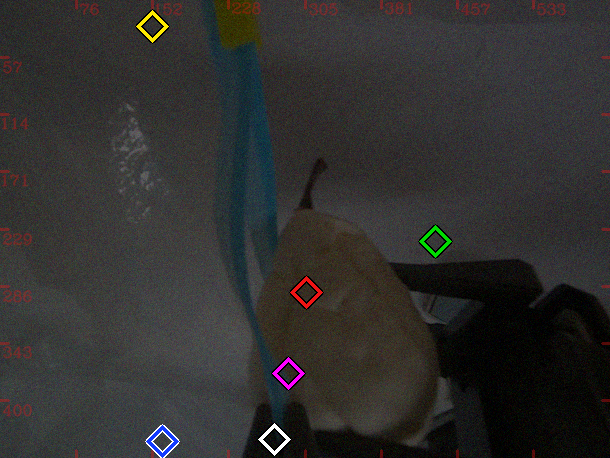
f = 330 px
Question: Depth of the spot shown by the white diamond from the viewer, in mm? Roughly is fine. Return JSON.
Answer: {"answer_mm": 78}

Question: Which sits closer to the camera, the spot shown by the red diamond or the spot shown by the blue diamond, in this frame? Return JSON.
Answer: {"answer": "spot shown by the red diamond"}

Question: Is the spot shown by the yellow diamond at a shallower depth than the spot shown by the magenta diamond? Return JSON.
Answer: {"answer": false}

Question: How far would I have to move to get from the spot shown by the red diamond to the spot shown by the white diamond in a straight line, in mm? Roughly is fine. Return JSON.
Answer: {"answer_mm": 40}

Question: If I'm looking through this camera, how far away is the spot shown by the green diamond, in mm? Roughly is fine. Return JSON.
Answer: {"answer_mm": 321}

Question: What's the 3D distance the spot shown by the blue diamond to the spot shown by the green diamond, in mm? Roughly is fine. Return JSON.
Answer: {"answer_mm": 284}

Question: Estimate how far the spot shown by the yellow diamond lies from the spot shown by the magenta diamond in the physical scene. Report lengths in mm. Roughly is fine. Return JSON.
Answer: {"answer_mm": 209}

